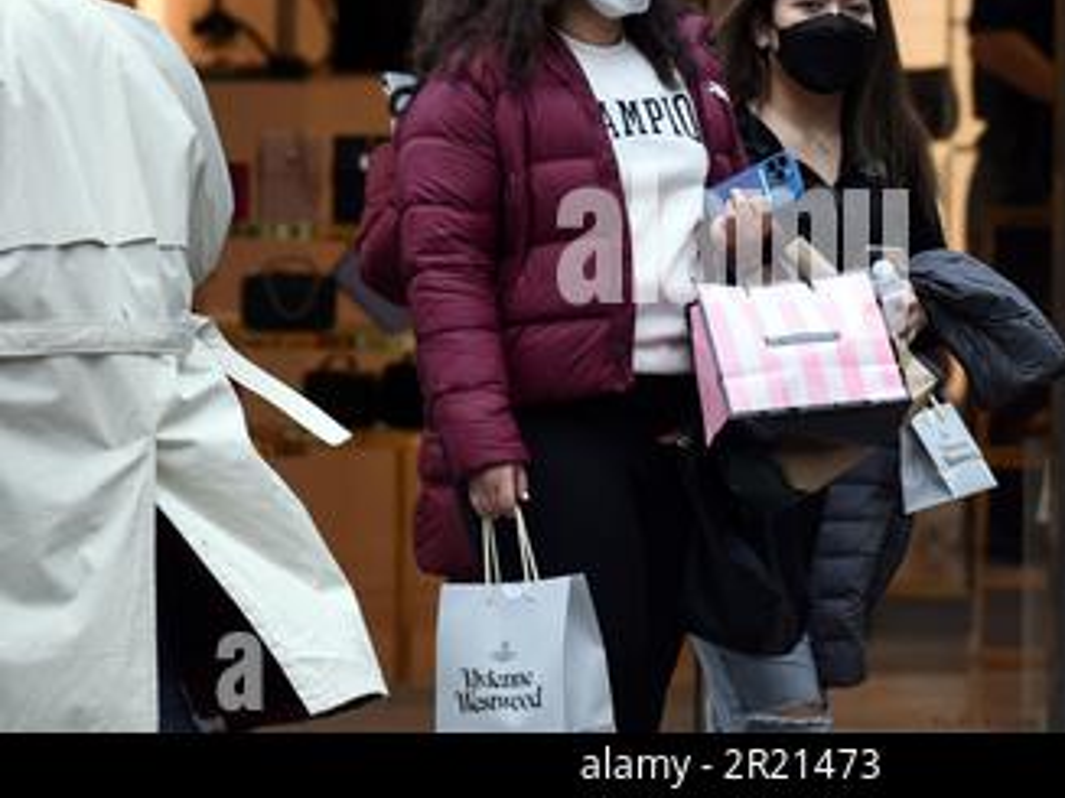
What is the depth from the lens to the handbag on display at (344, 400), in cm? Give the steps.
Edges: (299, 387), (379, 387)
True size across the view ~ 21.0 cm
Size in pixels = 379 - 299 = 80 px
Focal length ~ 7290 px
Distance from the camera = focal length * true size / size in pixels = 7290 * 21.0 / 80 = 1913.6 cm
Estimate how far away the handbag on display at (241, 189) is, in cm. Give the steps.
Edges: (233, 160), (238, 227)
True size across the view ~ 17.4 cm
Size in pixels = sqrt((238 - 233)**2 + (227 - 160)**2) = 67 px
Distance from the camera = focal length * true size / size in pixels = 7290 * 17.4 / 67 = 1893.2 cm
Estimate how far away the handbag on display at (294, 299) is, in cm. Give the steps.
Edges: (239, 299), (337, 299)
True size across the view ~ 25.9 cm
Size in pixels = 337 - 239 = 98 px
Distance from the camera = focal length * true size / size in pixels = 7290 * 25.9 / 98 = 1926.6 cm
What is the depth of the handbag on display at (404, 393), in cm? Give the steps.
Edges: (406, 356), (408, 430)
True size across the view ~ 19.5 cm
Size in pixels = sqrt((408 - 406)**2 + (430 - 356)**2) = 74 px
Distance from the camera = focal length * true size / size in pixels = 7290 * 19.5 / 74 = 1921.0 cm
